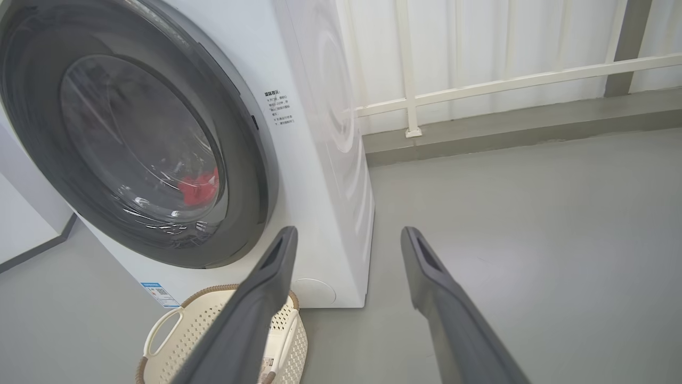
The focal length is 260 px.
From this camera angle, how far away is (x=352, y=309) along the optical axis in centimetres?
66.1

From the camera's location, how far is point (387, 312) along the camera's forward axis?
24.88 inches

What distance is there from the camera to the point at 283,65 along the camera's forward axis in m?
0.339

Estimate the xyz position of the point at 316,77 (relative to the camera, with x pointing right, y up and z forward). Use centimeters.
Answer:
(-3.9, 23.0, 43.8)

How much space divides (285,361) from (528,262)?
2.031 ft

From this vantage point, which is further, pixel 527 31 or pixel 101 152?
pixel 527 31

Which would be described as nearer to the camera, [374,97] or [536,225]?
[536,225]

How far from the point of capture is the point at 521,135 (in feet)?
3.628

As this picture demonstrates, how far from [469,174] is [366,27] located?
784mm

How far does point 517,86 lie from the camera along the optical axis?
113.5 cm

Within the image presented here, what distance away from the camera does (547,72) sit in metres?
1.101

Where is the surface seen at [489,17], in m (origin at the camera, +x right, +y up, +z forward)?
(0.620, 0.815, 1.045)

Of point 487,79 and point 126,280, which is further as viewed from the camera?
point 487,79

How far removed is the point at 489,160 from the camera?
1.103 metres

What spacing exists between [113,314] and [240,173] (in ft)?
2.790

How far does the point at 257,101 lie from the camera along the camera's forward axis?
372 mm

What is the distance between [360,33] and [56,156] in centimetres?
116.5

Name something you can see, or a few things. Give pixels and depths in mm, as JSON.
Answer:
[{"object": "small dark notch", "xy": [254, 122], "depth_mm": 359}]
